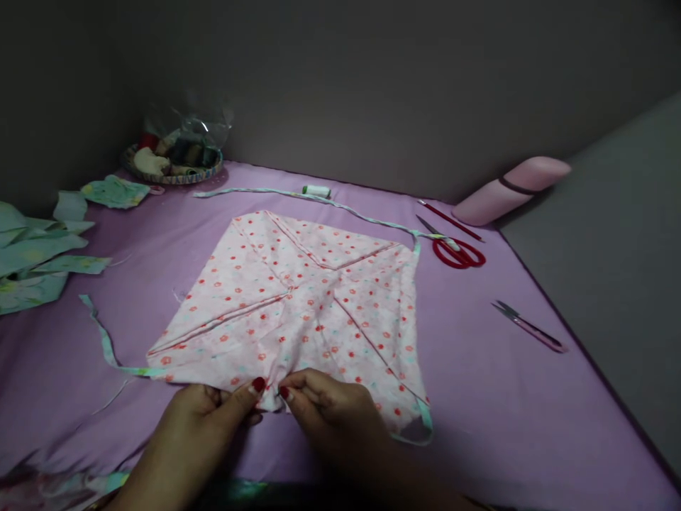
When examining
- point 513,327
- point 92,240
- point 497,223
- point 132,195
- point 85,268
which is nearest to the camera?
point 85,268

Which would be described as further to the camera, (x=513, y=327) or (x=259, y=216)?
(x=513, y=327)

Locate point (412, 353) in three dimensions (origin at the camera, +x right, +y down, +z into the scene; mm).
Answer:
(81, 157, 301)

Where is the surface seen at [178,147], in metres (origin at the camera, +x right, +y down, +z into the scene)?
(-0.295, -0.272, 0.347)

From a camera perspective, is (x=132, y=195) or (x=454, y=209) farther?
(x=454, y=209)

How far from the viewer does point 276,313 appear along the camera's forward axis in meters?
0.26

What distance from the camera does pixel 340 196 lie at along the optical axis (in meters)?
0.48

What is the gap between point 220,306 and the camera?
222 mm

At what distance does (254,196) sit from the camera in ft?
1.28

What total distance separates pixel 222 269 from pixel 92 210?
0.796ft

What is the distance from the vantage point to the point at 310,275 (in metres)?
0.30

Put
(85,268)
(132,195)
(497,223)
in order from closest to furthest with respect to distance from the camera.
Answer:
(85,268) → (132,195) → (497,223)

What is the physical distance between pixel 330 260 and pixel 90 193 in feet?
1.27

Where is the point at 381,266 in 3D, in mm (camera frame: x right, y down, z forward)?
(60, 22, 381)

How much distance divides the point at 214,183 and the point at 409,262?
0.40m

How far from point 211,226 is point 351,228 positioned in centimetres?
24.8

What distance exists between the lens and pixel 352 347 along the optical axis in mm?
274

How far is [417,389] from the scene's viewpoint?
26.9 cm

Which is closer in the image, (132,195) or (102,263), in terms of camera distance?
(102,263)

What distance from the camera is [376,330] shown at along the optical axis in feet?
0.96

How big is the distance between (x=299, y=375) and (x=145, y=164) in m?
0.45

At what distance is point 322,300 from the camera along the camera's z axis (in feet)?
0.94

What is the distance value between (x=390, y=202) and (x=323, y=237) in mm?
238
